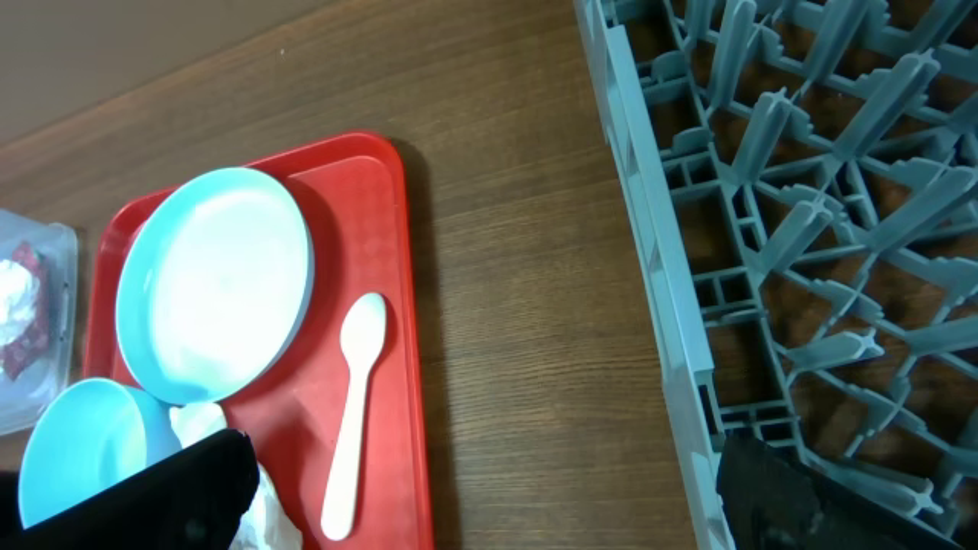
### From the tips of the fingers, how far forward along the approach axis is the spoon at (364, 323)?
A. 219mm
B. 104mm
A. 219mm

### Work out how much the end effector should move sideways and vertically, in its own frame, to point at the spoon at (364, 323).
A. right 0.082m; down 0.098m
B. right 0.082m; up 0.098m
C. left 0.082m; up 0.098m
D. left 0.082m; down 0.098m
D. left 0.082m; down 0.098m

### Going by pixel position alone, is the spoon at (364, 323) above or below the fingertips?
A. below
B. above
B. above

